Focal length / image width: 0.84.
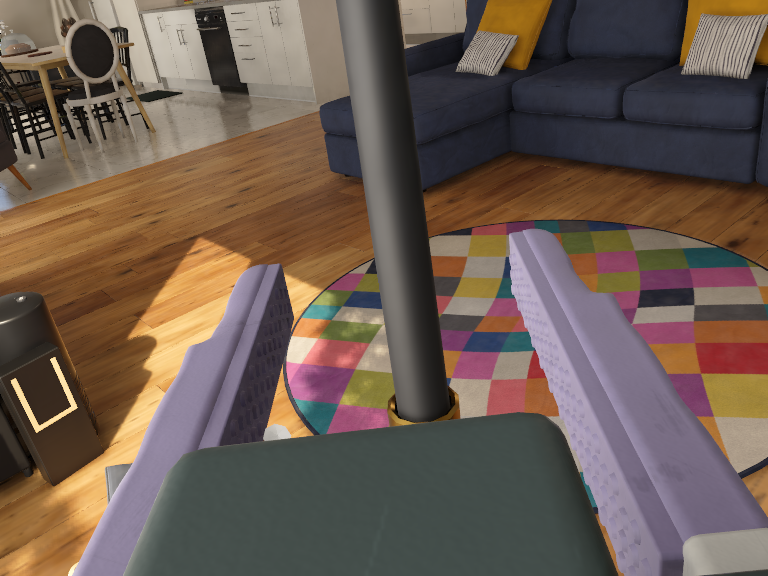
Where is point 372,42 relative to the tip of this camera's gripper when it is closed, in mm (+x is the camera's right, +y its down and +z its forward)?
(-7, -67, 15)

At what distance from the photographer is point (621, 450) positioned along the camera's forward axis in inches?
3.52

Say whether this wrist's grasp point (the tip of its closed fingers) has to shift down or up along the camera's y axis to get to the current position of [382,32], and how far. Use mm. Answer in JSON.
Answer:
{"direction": "up", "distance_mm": 69}

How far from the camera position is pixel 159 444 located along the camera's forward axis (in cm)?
10.5

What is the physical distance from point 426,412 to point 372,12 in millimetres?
139

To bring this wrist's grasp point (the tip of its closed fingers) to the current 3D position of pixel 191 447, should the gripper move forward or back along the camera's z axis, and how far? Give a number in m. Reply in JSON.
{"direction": "back", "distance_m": 0.066}

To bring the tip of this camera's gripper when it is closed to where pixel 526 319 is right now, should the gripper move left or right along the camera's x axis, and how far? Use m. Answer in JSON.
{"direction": "right", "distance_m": 0.029}

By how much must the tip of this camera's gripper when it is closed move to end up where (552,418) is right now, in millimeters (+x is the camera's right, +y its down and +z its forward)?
(423, 334, 1469)

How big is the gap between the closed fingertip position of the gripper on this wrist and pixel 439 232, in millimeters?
2675

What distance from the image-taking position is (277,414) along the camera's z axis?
5.995 ft

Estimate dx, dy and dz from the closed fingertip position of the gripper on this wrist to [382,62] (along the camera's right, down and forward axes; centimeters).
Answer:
(-0.4, -6.2, 1.7)

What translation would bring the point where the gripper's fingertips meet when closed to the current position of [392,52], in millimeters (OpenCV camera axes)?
(-1, -65, 18)

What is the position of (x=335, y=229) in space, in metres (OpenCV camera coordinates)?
(-0.227, -0.274, 3.027)

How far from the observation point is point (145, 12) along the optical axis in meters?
7.47

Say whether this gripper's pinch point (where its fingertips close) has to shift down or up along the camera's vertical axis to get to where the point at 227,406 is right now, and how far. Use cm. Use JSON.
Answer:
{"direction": "down", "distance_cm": 2.4}

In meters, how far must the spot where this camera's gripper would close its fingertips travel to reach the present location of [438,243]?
2.54

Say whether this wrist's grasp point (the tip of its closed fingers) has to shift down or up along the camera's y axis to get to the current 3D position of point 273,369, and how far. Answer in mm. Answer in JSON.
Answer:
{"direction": "down", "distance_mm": 21}

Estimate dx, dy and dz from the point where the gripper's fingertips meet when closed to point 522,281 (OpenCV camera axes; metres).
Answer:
(0.029, 0.001, -0.018)
